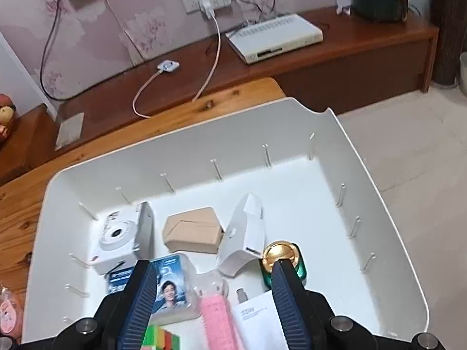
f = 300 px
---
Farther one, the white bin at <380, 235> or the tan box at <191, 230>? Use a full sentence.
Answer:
In this photo, of the white bin at <380, 235> and the tan box at <191, 230>, the more distant one is the tan box.
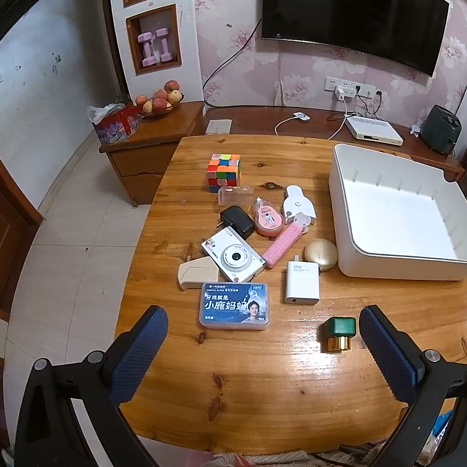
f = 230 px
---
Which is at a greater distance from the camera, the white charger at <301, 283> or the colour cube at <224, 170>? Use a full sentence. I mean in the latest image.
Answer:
Comparing the colour cube at <224, 170> and the white charger at <301, 283>, the more distant object is the colour cube.
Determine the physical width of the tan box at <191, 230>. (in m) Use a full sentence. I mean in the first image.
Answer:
To grasp the tan box at <191, 230>, the gripper must open about 0.043 metres.
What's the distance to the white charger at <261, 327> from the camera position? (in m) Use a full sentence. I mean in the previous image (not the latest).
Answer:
The distance between the lens and the white charger at <261, 327> is 0.219 metres.
